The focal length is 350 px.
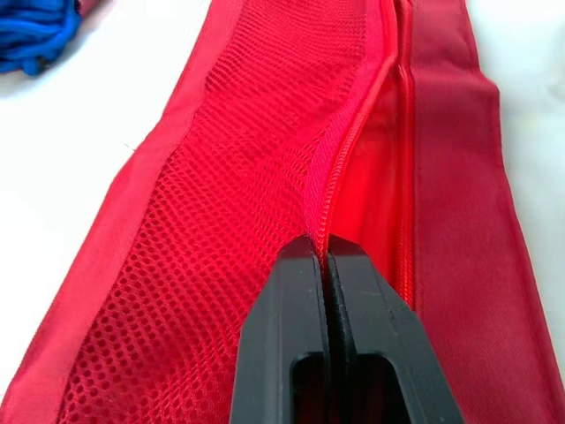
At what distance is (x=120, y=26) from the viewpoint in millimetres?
310

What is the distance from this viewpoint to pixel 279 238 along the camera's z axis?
110mm

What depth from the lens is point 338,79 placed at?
142mm

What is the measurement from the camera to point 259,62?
0.527 feet

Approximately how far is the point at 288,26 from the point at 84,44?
23.6 centimetres

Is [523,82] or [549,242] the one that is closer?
[549,242]

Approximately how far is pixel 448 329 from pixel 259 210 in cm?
7.0

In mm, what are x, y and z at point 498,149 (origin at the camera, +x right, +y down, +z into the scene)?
(80, -24, 130)

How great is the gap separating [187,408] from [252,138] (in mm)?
97

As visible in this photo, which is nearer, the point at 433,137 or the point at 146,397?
the point at 146,397

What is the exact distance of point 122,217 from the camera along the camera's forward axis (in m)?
0.135

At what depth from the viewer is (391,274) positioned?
0.350ft

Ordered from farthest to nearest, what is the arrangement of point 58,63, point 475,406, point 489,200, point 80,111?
1. point 58,63
2. point 80,111
3. point 489,200
4. point 475,406

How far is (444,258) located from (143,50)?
263mm

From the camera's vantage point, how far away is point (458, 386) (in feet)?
0.300

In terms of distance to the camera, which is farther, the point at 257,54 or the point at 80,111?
the point at 80,111

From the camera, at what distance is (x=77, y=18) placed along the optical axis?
29.6cm

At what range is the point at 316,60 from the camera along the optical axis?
0.152 meters

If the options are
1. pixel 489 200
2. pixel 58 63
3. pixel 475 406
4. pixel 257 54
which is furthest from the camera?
pixel 58 63

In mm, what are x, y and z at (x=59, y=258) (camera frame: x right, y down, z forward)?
(-100, 19, 152)

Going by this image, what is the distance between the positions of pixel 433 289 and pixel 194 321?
73 mm

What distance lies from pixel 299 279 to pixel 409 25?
0.141 m

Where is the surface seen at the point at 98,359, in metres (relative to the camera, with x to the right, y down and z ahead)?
(-0.056, 0.043, 0.102)
